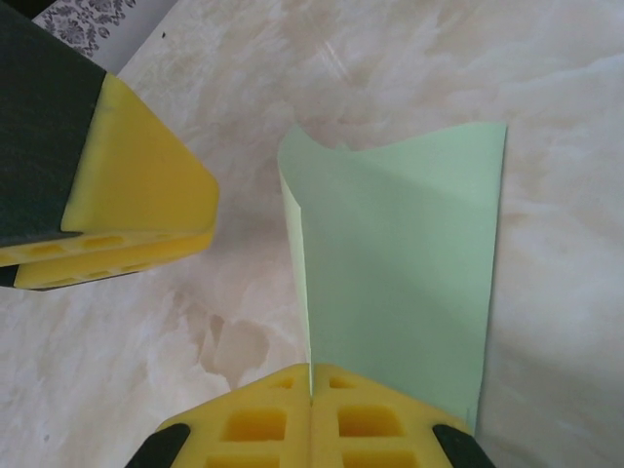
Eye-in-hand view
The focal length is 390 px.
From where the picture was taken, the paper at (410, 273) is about 123 millimetres away.
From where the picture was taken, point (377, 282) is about 126 millimetres away.
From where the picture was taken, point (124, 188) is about 67 millimetres away.
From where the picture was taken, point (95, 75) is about 66 millimetres away.
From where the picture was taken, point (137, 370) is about 179 millimetres away.
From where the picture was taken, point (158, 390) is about 164 millimetres away.
